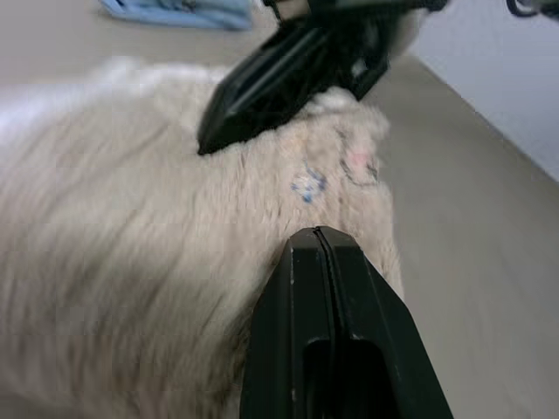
Input: What's the depth of the surface at (354,340) in this frame?
A: 2.9 cm B: 13.5 cm C: 6.2 cm
Output: C
Input: What's the depth of the surface at (479,219) in this frame?
A: 32.6 cm B: 7.9 cm C: 16.1 cm
Output: C
Input: What's the depth of the surface at (380,258) in this frame?
A: 18.5 cm B: 12.5 cm C: 27.4 cm D: 8.4 cm
Output: B
Input: What's the depth of the surface at (342,91) in this frame?
A: 7.3 cm B: 10.4 cm C: 14.7 cm
Output: C
Input: What's the depth of the surface at (498,307) in this frame?
A: 3.5 cm B: 6.6 cm C: 12.3 cm D: 23.2 cm
Output: C
Input: What's the depth of the surface at (362,67) in this frame?
A: 14.9 cm B: 24.8 cm C: 8.9 cm
Output: A
Input: Estimate how far from the lens the surface at (530,335) is.
A: 111.6 cm B: 11.6 cm C: 52.4 cm D: 24.6 cm
Output: B
Input: how far apart the surface at (342,91) and the surface at (380,258)
A: 71.0 cm B: 7.4 cm C: 15.7 cm D: 33.4 cm
Output: B
